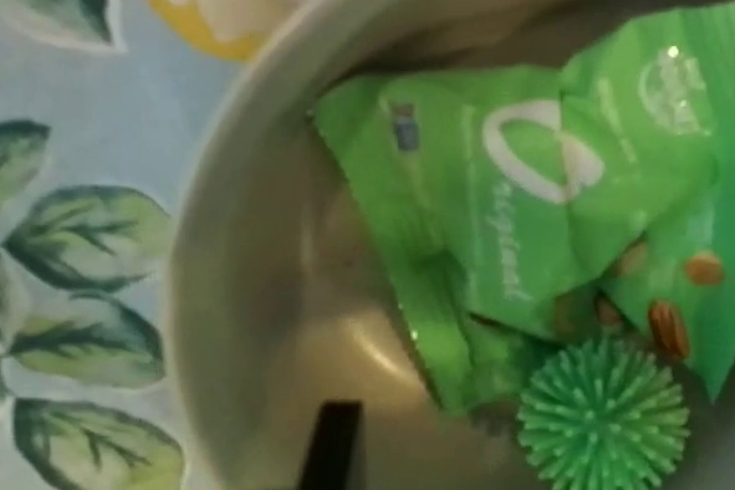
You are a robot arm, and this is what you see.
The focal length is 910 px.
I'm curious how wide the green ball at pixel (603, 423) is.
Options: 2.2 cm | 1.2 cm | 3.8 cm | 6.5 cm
3.8 cm

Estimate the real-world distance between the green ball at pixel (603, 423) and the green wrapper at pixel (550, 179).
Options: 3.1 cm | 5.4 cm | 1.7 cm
5.4 cm

